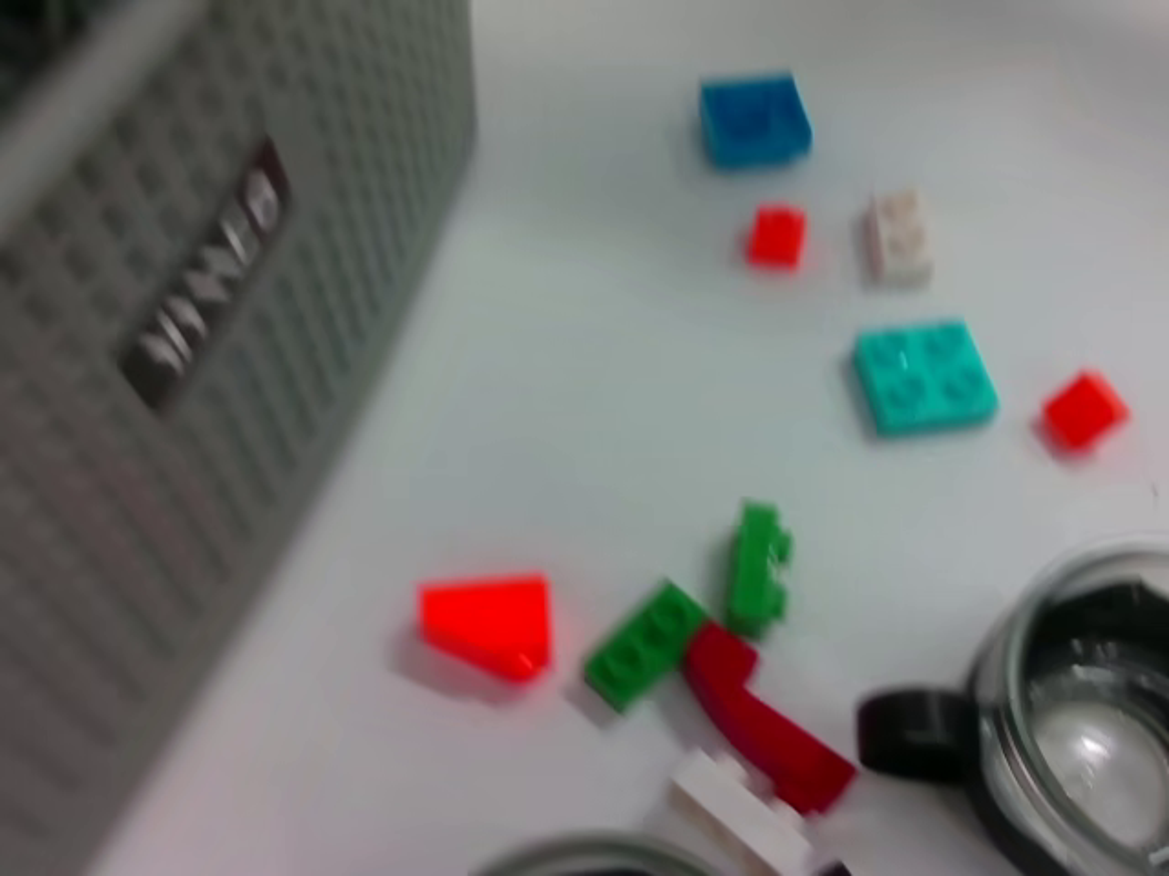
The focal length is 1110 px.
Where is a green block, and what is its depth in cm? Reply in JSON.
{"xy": [651, 639], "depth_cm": 26.8}
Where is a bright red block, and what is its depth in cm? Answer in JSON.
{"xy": [488, 621], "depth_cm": 26.6}
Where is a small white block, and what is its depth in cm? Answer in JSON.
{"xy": [899, 238], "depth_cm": 34.1}
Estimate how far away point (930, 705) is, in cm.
23.9
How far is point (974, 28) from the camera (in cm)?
41.0
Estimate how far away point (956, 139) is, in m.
0.378
